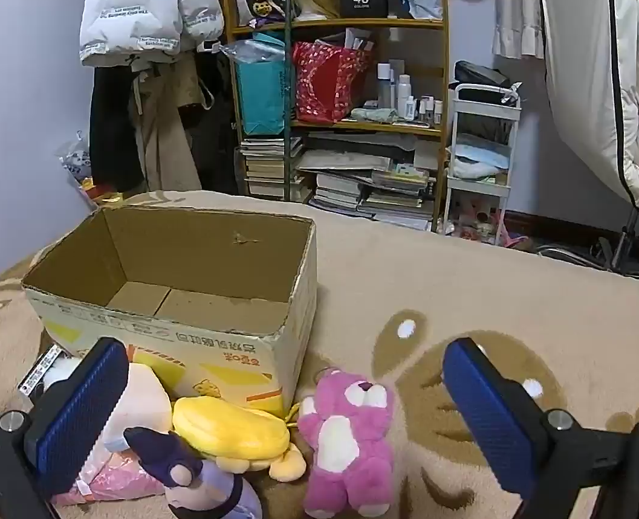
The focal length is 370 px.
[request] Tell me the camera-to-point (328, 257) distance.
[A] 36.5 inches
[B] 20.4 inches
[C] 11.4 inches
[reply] B
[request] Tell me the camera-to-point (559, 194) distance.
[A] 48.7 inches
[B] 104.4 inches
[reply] A
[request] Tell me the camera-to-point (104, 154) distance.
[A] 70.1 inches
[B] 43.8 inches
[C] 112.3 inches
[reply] B
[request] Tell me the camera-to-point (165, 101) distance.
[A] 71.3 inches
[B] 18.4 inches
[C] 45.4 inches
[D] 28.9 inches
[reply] C
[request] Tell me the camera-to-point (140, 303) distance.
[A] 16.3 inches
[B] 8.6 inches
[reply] A
